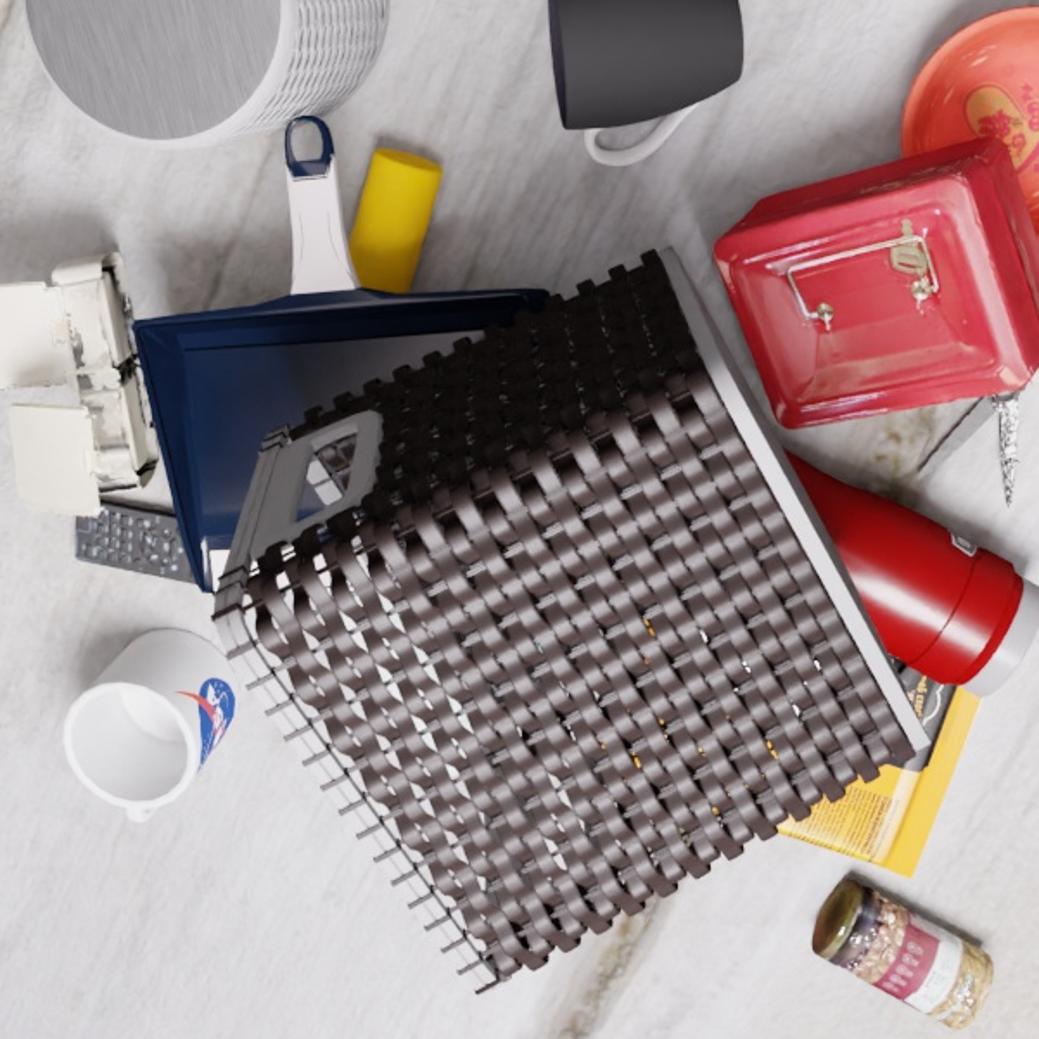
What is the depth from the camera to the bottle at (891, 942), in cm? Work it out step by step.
Edges: (820, 907), (985, 998)
Physical size parallel to the image plane ≈ 12.4 cm
Size in the image = √((985 - 820)² + (998 - 907)²) = 188 px
Focal length ≈ 1590 px
Depth = focal length · physical size / size in the image = 1590 · 12.4 / 188 = 104.9 cm
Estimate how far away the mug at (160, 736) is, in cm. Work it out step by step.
Edges: (219, 650), (87, 789)
Physical size parallel to the image plane ≈ 13.0 cm
Size in the image = √((219 - 87)² + (789 - 650)²) = 192 px
Depth = focal length · physical size / size in the image = 1590 · 13.0 / 192 = 107.7 cm
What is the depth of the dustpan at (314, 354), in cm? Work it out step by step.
Edges: (200, 588), (540, 290)
Physical size parallel to the image plane ≈ 26.2 cm
Size in the image = √((540 - 200)² + (588 - 290)²) = 452 px
Depth = focal length · physical size / size in the image = 1590 · 26.2 / 452 = 92.2 cm
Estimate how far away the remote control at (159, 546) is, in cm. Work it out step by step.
Edges: (72, 524), (228, 555)
Physical size parallel to the image plane ≈ 10.6 cm
Size in the image = √((228 - 72)² + (555 - 524)²) = 159 px
Depth = focal length · physical size / size in the image = 1590 · 10.6 / 159 = 106.0 cm
